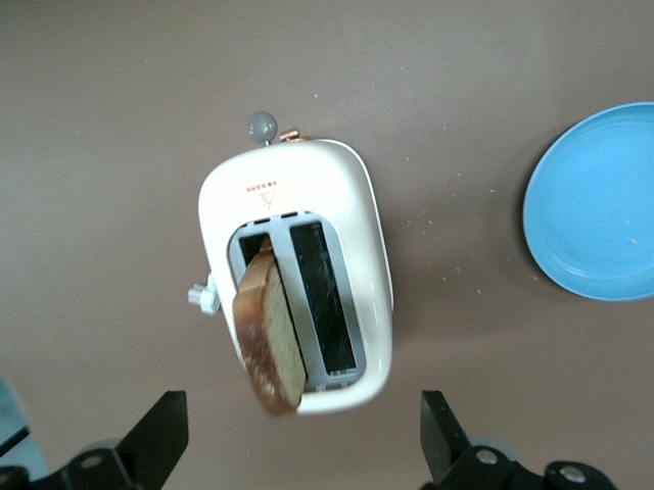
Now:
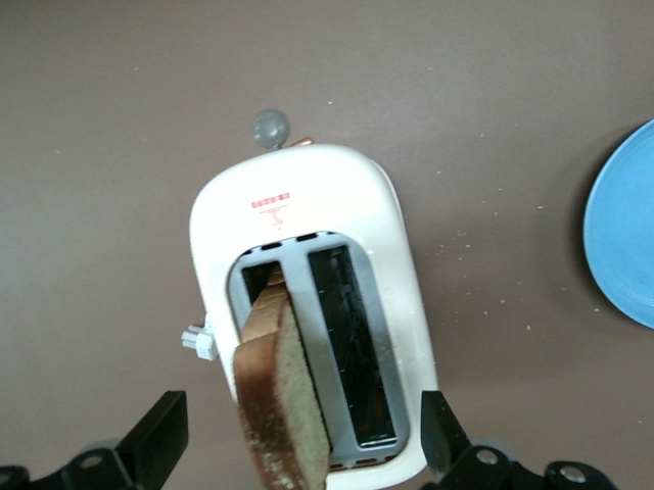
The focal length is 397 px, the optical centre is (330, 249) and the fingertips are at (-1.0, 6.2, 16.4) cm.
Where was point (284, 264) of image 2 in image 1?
[272, 235]
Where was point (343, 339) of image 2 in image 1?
[321, 295]
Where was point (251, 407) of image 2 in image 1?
[246, 337]
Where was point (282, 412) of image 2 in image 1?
[267, 339]
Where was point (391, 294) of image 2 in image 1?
[353, 260]
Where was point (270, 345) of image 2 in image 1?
[260, 294]
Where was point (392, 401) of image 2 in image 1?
[354, 342]
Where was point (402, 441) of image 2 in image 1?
[360, 371]
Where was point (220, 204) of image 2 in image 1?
[222, 188]
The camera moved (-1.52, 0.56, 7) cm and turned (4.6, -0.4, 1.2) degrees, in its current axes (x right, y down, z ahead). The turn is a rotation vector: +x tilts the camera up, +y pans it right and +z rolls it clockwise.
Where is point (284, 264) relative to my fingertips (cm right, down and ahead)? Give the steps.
In image 1: (272, 235)
Lens distortion: small
With the camera's turn undone = (272, 235) rotated by (-4.6, 0.4, -1.2) degrees = (275, 268)
Disparity in x = 275 - 284 = -9 px, too small to triangulate
Depth by eye ~ 23.5 cm
Right of the camera = (x - centre x) * depth / focal length = (284 - 330) * 23.5 / 397 = -2.7 cm
Down from the camera = (y - centre y) * depth / focal length = (264 - 249) * 23.5 / 397 = 0.9 cm
Offset = (right, down, depth) - fingertips = (-2.7, 0.9, 23.5) - (-1.0, 6.2, 16.4) = (-1.7, -5.3, 7.1) cm
If I closed now, would that point be between the fingertips? no
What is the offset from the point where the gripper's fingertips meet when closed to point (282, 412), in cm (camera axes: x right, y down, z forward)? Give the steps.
In image 1: (267, 339)
Lens distortion: small
With the camera's turn undone = (267, 339) rotated by (-4.6, 0.4, -1.2) degrees = (271, 374)
Disparity in y = 374 - 412 = -38 px
Pixels from centre = 374 - 249 = 125 px
Depth = (focal length * move down - pixels from centre * move ahead) / disparity = (397 * 0.56 - 125 * 7) / (-38) = (222.32 - 875) / (-38) = -652.68 / (-38) = 17.2 cm
Right of the camera = (x - centre x) * depth / focal length = (282 - 330) * 17.2 / 397 = -2.1 cm
Down from the camera = (y - centre y) * depth / focal length = (412 - 249) * 17.2 / 397 = 7.1 cm
Offset = (right, down, depth) - fingertips = (-2.1, 7.1, 17.2) - (-1.0, 6.2, 16.4) = (-1.1, 0.9, 0.8) cm
If I closed now, would that point be between the fingertips? maybe
